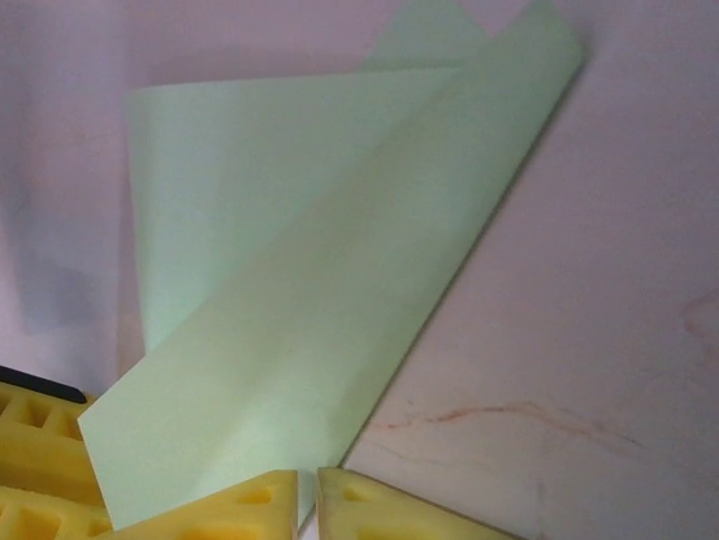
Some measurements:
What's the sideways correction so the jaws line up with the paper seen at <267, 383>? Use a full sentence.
The side offset from the fingertips to the paper seen at <267, 383> works out to 0.008 m left.

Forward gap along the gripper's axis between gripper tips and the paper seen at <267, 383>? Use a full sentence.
Only counting the approach direction, the paper seen at <267, 383> is forward of the fingertip plane by 0.010 m.

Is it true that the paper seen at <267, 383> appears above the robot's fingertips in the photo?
Yes.

